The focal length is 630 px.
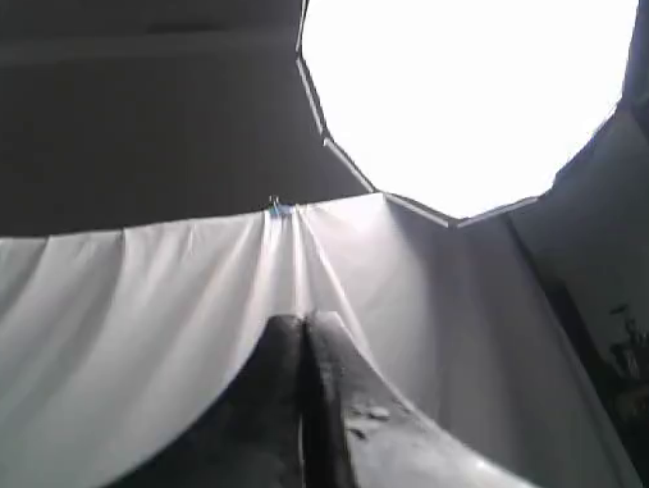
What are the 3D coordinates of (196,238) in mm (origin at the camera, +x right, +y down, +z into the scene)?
(-255, -10, 1246)

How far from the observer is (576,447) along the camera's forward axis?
1.29 metres

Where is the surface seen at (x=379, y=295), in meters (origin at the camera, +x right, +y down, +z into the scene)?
(0.115, 0.107, 1.327)

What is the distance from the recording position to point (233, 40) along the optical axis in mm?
3418

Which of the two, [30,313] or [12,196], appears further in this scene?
[12,196]

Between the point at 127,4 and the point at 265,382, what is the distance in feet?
10.62

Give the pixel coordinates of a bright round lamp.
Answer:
(472, 65)

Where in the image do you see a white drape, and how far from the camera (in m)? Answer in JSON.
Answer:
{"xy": [83, 323], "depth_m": 1.097}

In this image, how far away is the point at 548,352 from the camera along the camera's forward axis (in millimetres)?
1316

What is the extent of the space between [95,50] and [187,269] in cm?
241.0

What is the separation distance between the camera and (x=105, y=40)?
314.8 cm

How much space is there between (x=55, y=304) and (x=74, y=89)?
7.761ft

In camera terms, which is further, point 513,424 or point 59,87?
point 59,87

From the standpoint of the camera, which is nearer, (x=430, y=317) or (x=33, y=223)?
(x=430, y=317)

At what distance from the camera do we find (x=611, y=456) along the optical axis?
1295 millimetres

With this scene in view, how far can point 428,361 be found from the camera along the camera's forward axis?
1290 millimetres

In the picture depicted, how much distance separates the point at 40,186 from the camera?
2.98 metres

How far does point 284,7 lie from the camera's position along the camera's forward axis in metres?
3.26

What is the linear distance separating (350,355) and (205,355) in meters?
1.11
